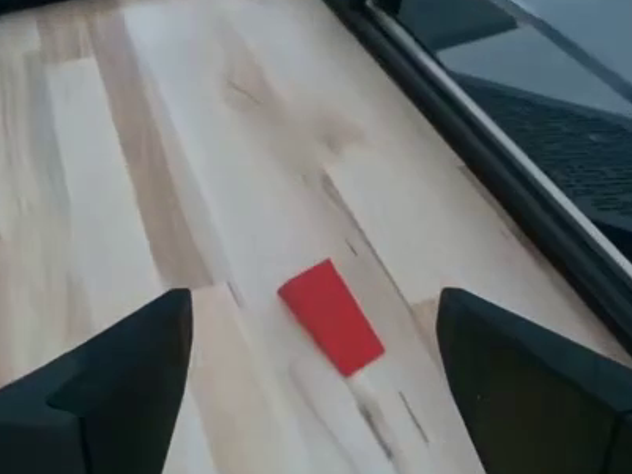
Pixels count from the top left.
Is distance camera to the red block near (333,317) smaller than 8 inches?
No
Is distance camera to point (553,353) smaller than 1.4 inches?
No
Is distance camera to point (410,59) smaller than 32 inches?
Yes
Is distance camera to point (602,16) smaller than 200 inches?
Yes
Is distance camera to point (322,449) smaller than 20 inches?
Yes
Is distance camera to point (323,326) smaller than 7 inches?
No
